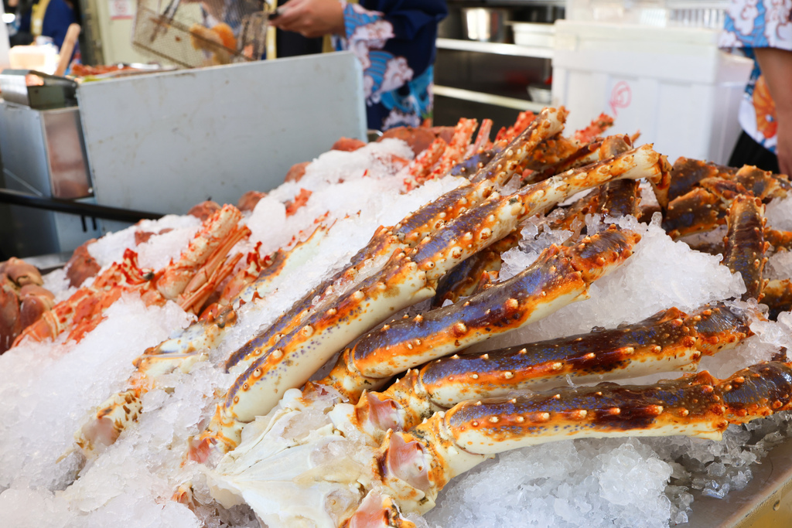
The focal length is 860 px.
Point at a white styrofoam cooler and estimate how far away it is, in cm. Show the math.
Location: (651, 84)
Edge pixels: (554, 54), (736, 110)
Span in the image = √((736 − 554)² + (110 − 54)²) = 190 px
Real span ≈ 52.0 cm
Distance = focal length × real span / span in the image = 860 × 52.0 / 190 = 235.4 cm
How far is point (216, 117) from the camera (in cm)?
167.0
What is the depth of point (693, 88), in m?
2.224
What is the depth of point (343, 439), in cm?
79.1
